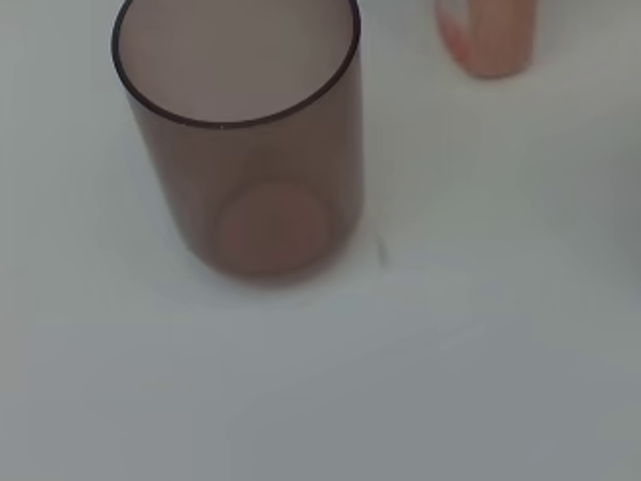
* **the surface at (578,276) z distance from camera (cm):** 41.3
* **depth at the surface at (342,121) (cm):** 34.6
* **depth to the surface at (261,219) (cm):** 36.9
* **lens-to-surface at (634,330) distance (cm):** 40.2
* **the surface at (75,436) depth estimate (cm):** 38.5
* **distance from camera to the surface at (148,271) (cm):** 41.6
